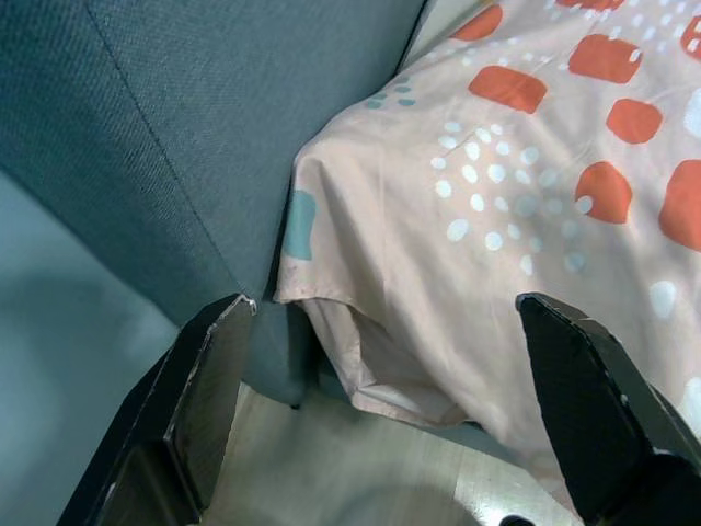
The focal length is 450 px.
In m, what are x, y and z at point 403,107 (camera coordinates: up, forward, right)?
(0.115, 0.335, 0.037)

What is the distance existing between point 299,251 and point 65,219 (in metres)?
0.125

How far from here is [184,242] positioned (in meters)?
0.216

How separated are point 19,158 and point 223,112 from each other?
81mm

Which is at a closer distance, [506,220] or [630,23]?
[506,220]

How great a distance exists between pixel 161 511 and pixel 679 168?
0.376m

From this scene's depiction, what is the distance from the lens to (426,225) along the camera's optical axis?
0.287m

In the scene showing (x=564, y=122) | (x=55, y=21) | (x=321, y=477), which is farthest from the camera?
(x=321, y=477)

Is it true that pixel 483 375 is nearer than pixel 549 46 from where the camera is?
Yes

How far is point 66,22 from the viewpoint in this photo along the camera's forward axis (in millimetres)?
118

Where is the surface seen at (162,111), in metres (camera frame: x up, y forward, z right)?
(0.053, 0.157, -0.067)

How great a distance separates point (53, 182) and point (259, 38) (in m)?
0.107

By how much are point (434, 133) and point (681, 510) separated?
0.925 ft

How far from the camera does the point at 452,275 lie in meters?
0.285

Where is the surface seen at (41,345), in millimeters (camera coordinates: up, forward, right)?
(-49, 260, -183)

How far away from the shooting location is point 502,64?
37.6 centimetres

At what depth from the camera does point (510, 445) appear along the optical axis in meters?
0.301

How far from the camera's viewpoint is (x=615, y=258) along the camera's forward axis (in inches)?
11.52

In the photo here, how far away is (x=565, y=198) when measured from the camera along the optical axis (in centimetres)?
30.7

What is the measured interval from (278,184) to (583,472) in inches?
9.00

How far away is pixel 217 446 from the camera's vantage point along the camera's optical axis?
0.087 meters

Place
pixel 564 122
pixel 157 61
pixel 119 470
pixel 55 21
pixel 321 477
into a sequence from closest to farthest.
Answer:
pixel 119 470 → pixel 55 21 → pixel 157 61 → pixel 564 122 → pixel 321 477
